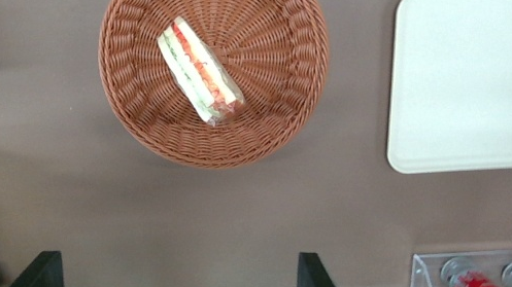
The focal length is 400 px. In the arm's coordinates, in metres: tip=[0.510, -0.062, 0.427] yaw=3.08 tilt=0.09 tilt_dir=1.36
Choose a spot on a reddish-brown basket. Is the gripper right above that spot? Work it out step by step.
Reddish-brown basket: pixel (247, 4)
Spot straight below the gripper: (204, 109)
Offset right in the picture: about 0.057 m
Offset up in the picture: about 0.121 m
Picture right, in the arm's axes = (cos(yaw), sin(yaw)) = (cos(3.08), sin(3.08)) = (-0.998, 0.062)
Picture up, in the arm's axes = (-sin(yaw), cos(yaw)) = (-0.062, -0.998)
Move = offset right * picture right + offset up * picture up = 0.057 * (-0.998, 0.062) + 0.121 * (-0.062, -0.998) = (-0.064, -0.117) m
Target = tip + move = (0.510, -0.062) + (-0.064, -0.117) = (0.446, -0.179) m
Length of the move = sqrt((-0.064)^2 + (-0.117)^2) = 0.133 m
Lined up (within 0.02 m)? 0.133 >= 0.02, so no
